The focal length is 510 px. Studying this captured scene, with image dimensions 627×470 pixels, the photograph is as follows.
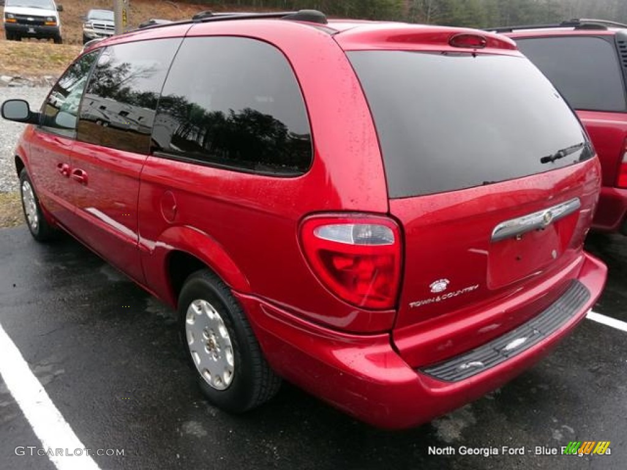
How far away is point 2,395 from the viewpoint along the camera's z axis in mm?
2619

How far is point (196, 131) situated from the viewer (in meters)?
2.35

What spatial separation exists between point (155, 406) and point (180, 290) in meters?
0.60

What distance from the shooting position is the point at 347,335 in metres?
1.81

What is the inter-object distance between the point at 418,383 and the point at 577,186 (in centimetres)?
127

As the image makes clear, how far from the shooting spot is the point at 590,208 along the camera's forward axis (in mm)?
2566

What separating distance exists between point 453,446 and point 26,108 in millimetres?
3737

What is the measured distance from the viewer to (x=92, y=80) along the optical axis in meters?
3.35

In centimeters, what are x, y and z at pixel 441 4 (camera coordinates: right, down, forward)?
(1528, -2759, 6075)

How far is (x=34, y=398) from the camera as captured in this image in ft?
8.53

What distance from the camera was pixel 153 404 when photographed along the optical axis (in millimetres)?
2584

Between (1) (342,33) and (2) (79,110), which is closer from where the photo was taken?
(1) (342,33)

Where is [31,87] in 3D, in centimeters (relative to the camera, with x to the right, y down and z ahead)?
(-709, -372, 1276)

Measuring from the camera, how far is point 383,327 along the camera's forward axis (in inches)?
70.6

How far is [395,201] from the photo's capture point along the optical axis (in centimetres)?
173

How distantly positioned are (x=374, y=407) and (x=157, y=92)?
1.91m

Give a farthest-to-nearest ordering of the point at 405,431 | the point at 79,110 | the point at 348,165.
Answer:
1. the point at 79,110
2. the point at 405,431
3. the point at 348,165

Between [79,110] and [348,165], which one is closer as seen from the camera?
[348,165]

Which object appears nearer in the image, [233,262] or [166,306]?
[233,262]

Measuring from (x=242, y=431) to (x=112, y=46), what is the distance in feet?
8.31

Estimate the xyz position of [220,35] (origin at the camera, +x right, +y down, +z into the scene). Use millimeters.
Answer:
(-432, -928, 2363)

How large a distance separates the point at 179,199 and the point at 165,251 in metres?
0.34

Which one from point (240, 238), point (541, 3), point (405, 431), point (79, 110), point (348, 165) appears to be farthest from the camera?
point (541, 3)
